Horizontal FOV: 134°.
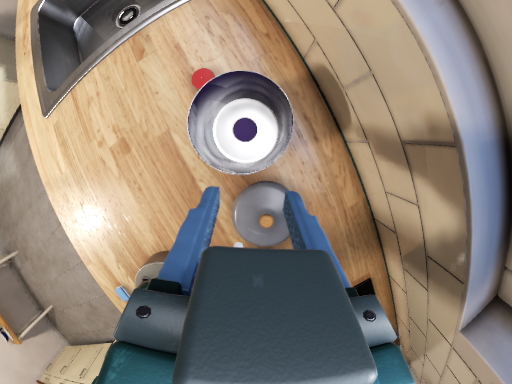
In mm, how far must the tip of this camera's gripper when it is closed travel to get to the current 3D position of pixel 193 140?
97

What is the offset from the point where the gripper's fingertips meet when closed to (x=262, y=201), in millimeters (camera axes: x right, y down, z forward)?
(13, 9, 165)

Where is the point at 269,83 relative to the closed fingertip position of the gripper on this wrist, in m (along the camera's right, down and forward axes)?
(0.017, -0.118, 0.039)

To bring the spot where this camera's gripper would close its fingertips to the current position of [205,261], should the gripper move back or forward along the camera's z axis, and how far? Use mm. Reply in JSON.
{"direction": "back", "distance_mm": 124}

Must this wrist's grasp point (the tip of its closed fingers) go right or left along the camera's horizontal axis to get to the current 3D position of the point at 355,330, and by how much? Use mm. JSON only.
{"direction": "right", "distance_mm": 20}

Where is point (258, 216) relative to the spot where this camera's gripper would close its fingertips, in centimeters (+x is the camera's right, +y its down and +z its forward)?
(0.7, 3.3, 16.9)

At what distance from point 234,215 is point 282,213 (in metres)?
0.08

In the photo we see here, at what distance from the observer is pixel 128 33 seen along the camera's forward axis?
286mm

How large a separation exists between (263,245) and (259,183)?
0.10m

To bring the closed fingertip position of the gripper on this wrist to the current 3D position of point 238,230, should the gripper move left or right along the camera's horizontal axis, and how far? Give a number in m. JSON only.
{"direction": "left", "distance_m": 0.025}

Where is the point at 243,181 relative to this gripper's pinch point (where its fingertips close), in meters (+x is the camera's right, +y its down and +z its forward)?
(-0.017, -0.022, 0.184)

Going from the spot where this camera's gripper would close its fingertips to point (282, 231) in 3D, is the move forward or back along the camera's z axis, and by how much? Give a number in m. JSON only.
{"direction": "forward", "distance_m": 0.177}

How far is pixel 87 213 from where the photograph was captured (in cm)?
36.5

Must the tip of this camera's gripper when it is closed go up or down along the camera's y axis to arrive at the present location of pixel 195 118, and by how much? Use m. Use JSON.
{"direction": "up", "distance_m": 0.087}

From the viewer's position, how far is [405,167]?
195 mm

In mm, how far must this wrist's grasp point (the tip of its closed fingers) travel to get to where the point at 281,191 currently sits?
171

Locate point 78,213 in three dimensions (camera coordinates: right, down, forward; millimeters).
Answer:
(-388, 47, 365)

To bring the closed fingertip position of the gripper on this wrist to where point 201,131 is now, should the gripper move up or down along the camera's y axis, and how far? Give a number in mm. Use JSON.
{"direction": "up", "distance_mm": 80}

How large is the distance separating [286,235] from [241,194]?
3.91 inches

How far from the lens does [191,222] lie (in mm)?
114
